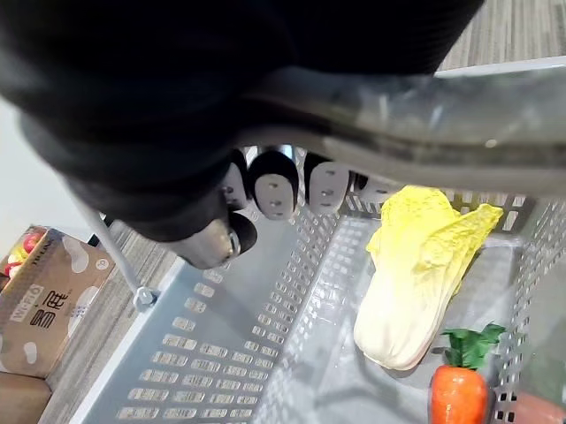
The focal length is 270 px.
Query: Is the distance from the camera to the handle @ x=424, y=132 greater than the distance to the spot at x=124, y=403? (Y/N)
Result: N
Query: Could you estimate how far the spot at x=34, y=41 is from the camera? Reply in plain English.
Result: The spot at x=34, y=41 sits about 0.041 metres away.
Query: How far off is the spot at x=246, y=140 from whoever took this picture? Reply in plain English.
Result: 0.066 metres.
